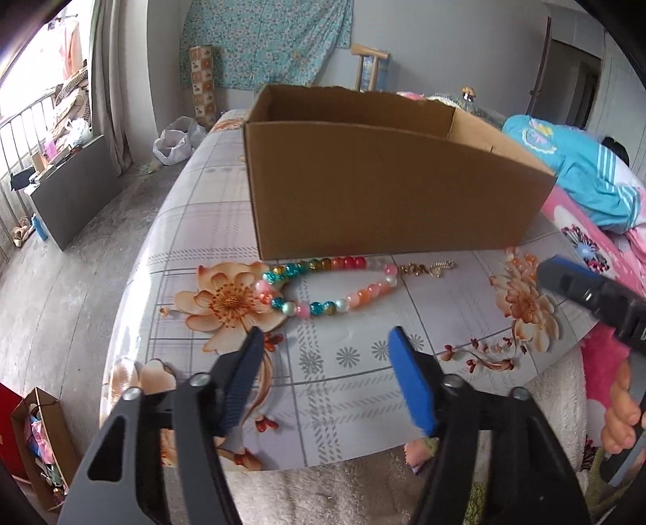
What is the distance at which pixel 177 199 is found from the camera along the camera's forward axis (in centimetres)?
24.6

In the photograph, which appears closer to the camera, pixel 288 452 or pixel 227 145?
pixel 288 452

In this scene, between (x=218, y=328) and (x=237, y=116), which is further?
(x=237, y=116)

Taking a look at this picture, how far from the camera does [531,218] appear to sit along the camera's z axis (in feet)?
0.641

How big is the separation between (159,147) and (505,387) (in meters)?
1.768

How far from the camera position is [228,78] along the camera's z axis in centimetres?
139.1

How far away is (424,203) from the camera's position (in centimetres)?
16.9

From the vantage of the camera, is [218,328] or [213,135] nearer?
[218,328]

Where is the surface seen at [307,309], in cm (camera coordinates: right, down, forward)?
(-1.0, 2.5, 16.5)

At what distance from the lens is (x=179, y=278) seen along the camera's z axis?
174mm

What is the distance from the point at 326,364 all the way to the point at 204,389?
0.091 meters

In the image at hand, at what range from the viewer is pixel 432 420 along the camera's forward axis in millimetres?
61

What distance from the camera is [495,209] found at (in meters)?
0.181

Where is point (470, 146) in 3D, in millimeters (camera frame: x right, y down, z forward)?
(100, -85, 130)

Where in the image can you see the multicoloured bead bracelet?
[329, 284]

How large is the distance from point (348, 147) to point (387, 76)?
6.501 ft

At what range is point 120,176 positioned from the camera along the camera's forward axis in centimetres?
116.6

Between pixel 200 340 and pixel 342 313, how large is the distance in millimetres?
99

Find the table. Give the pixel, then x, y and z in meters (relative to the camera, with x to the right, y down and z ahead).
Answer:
(355,388), at (0.020, 0.070, 0.138)
